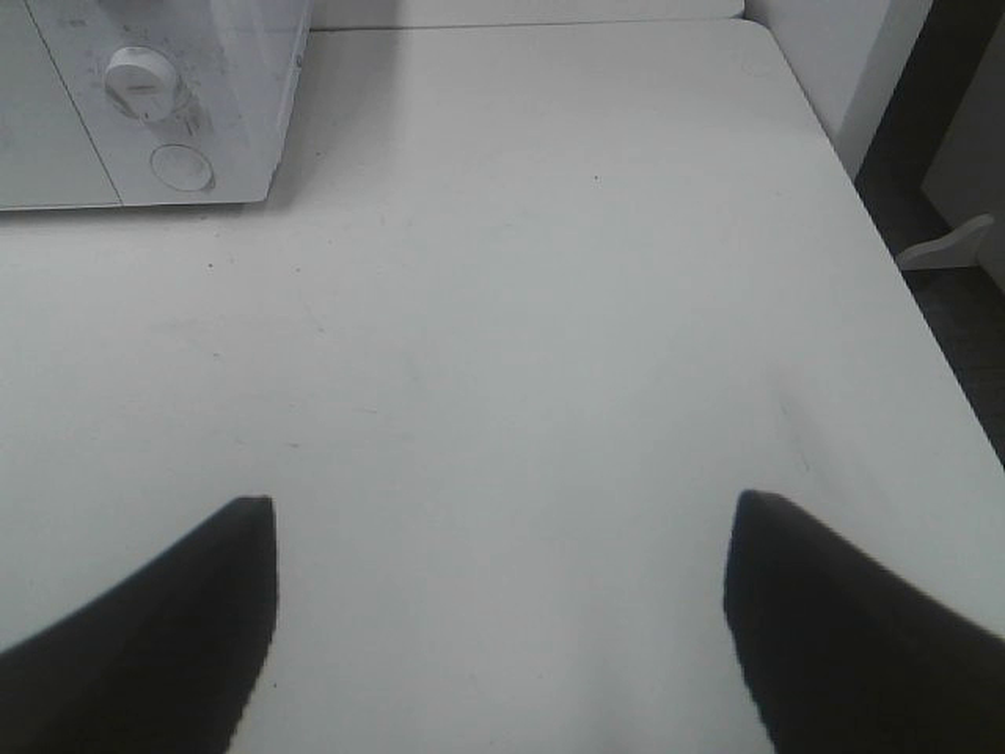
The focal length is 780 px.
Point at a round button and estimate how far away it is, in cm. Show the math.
Location: (179, 165)
Opposite edges: (151, 168), (211, 168)
Span in the image = 211 - 151 = 60 px
Actual span ≈ 3.6 cm
Distance = focal length · actual span / span in the image = 780 · 3.6 / 60 = 46.8 cm
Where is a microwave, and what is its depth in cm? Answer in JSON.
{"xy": [137, 102], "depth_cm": 43.9}
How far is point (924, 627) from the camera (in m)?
0.081
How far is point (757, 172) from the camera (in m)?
0.563
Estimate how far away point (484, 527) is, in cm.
37.9
